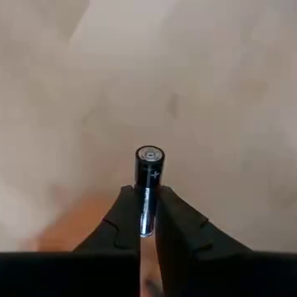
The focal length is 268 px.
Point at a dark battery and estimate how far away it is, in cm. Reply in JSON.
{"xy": [148, 168], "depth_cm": 9.3}
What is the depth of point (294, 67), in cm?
17.6
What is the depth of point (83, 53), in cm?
20.0
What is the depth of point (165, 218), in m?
0.079
